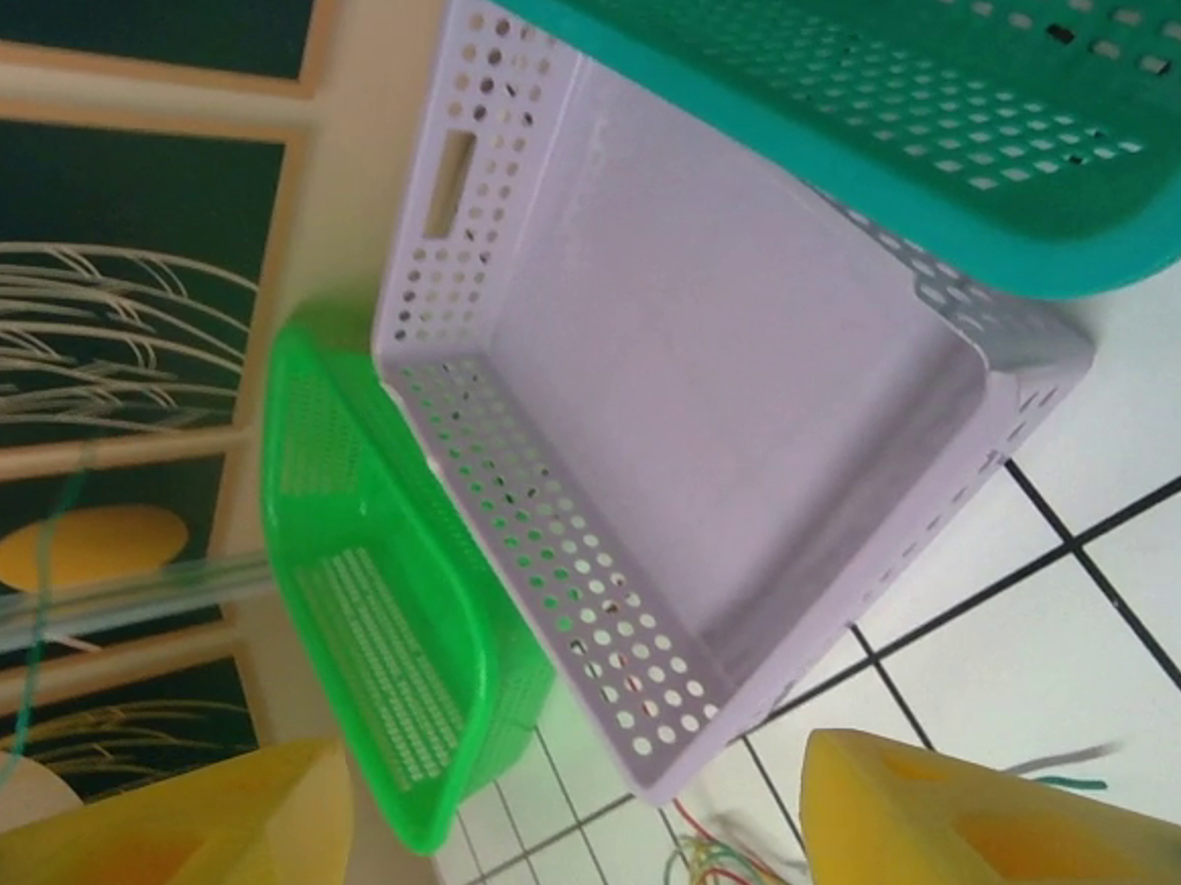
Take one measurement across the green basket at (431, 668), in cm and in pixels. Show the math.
Physical size: about 37.8 cm
Edge pixels: (272, 351), (488, 783)
Apparent size = sqrt((488 - 272)^2 + (783 - 351)^2) = 483 px
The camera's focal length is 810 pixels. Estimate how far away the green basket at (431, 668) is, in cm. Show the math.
Distance = focal length * physical size / apparent size = 810 * 37.8 / 483 = 63.4 cm
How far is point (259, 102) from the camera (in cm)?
48.5
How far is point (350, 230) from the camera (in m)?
0.602
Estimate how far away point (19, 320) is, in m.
0.544
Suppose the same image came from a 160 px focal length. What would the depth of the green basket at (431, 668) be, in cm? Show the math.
Distance = focal length * physical size / apparent size = 160 * 37.8 / 483 = 12.5 cm
